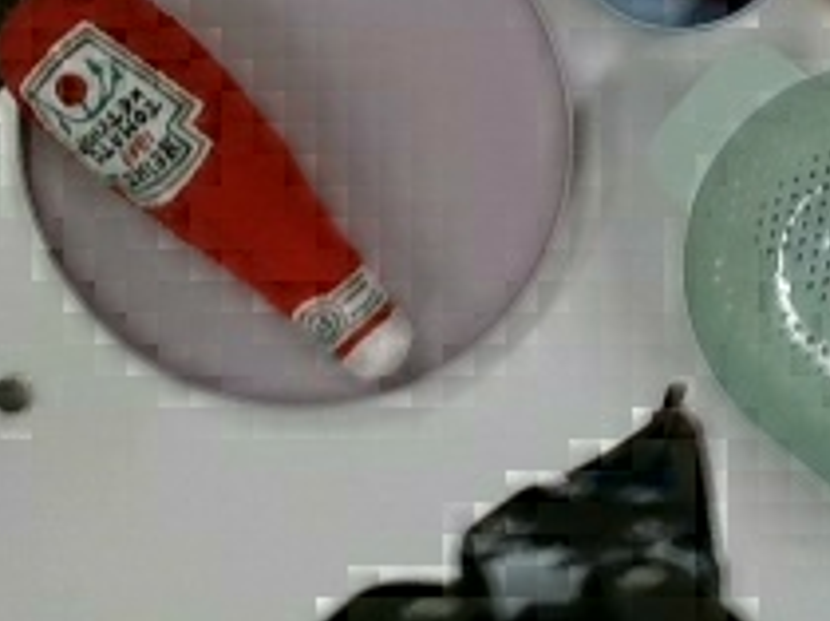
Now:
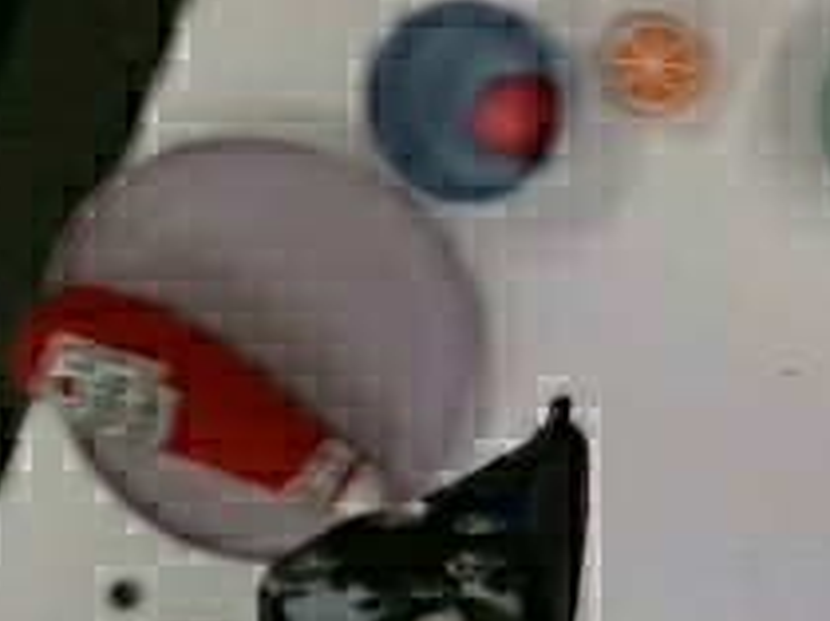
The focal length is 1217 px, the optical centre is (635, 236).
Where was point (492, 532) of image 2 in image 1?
on the gripper
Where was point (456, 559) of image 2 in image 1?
on the gripper
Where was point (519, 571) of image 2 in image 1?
on the gripper
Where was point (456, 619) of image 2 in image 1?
on the gripper
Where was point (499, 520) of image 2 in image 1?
on the gripper
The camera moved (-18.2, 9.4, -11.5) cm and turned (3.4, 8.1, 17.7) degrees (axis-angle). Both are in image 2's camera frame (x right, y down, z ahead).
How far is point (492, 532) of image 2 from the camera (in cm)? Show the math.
In image 1: it moves with the camera, so can't triangulate
Estimated depth ≈ 12.0 cm
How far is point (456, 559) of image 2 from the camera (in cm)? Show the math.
In image 1: it moves with the camera, so can't triangulate
Estimated depth ≈ 11.4 cm
